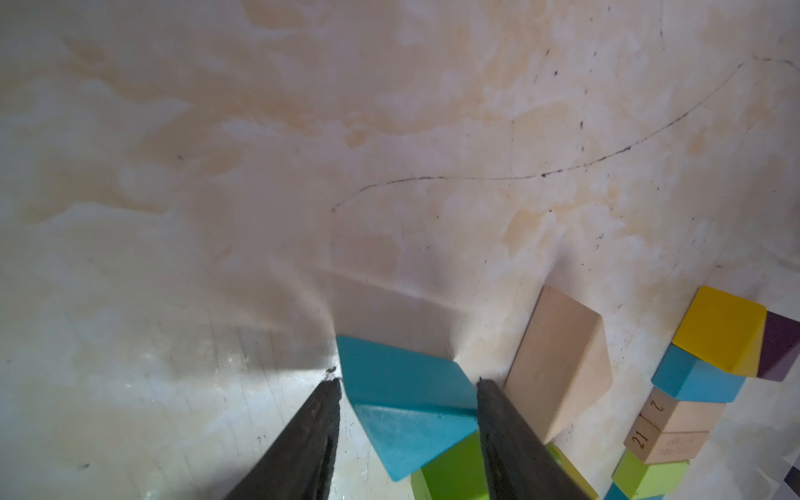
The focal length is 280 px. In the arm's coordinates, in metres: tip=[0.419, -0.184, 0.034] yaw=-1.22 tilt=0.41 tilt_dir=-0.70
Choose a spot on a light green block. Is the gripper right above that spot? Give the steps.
Light green block: pixel (643, 481)
Going straight down, the gripper lands at: (402, 397)
Gap right in the image ~ 0.184 m
Gap up in the image ~ -0.134 m
Image right, in the arm's axes = (cos(yaw), sin(yaw)) = (cos(-1.22), sin(-1.22)) = (0.344, -0.939)
Image up, in the arm's axes = (-sin(yaw), cos(yaw)) = (0.939, 0.344)
Move = gap right * image right + gap up * image up = 0.184 * (0.344, -0.939) + (-0.134) * (0.939, 0.344) = (-0.063, -0.219) m
Target = tip + move = (0.419, -0.184) + (-0.063, -0.219) = (0.356, -0.403) m
Length of the move = sqrt((-0.063)**2 + (-0.219)**2) = 0.228 m
Lined up (within 0.02 m)? 0.228 >= 0.02, so no
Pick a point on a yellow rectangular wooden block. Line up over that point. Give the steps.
Yellow rectangular wooden block: pixel (721, 330)
Going straight down, the gripper lands at: (402, 397)
Gap right in the image ~ 0.208 m
Gap up in the image ~ -0.022 m (measured parallel to the ground, though from here the point appears above the landing spot)
Image right, in the arm's axes = (cos(yaw), sin(yaw)) = (cos(-1.22), sin(-1.22)) = (0.344, -0.939)
Image up, in the arm's axes = (-sin(yaw), cos(yaw)) = (0.939, 0.344)
Move = gap right * image right + gap up * image up = 0.208 * (0.344, -0.939) + (-0.022) * (0.939, 0.344) = (0.051, -0.203) m
Target = tip + move = (0.419, -0.184) + (0.051, -0.203) = (0.470, -0.387) m
Length of the move = sqrt(0.051**2 + (-0.203)**2) = 0.209 m
Lined up before moving (within 0.02 m)? 0.209 >= 0.02, so no
